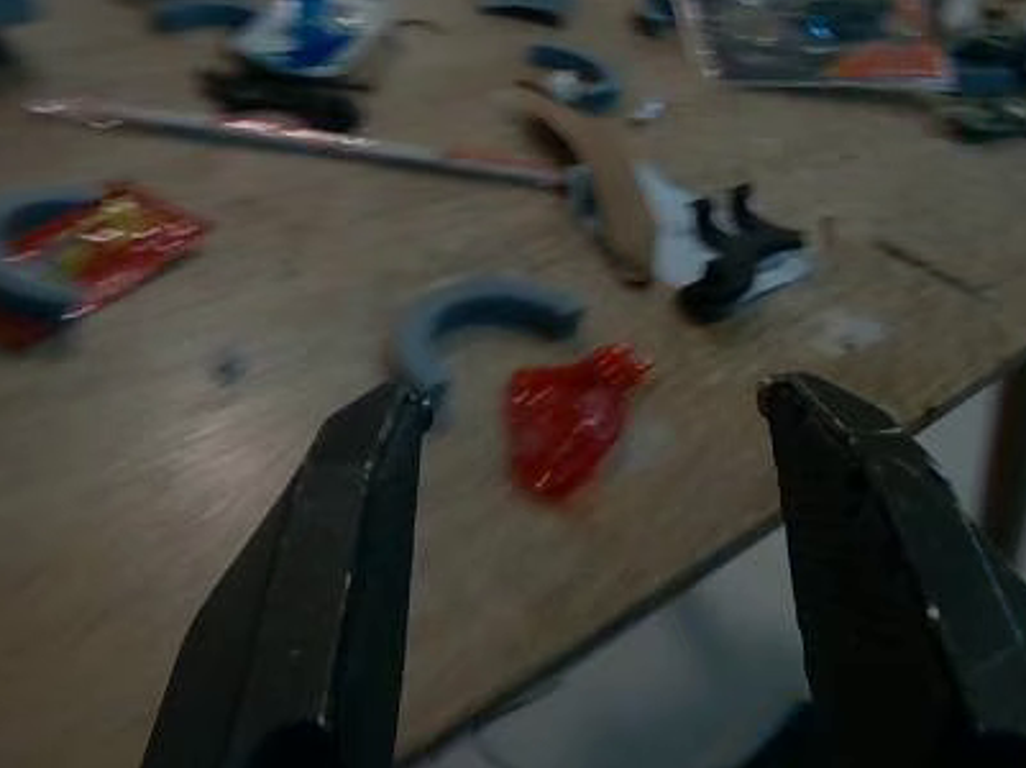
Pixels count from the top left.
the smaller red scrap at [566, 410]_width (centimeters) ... 3.3
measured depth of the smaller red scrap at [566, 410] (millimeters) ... 281
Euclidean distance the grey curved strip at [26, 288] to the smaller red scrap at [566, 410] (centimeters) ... 14.8
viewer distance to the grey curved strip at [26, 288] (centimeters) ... 27.4
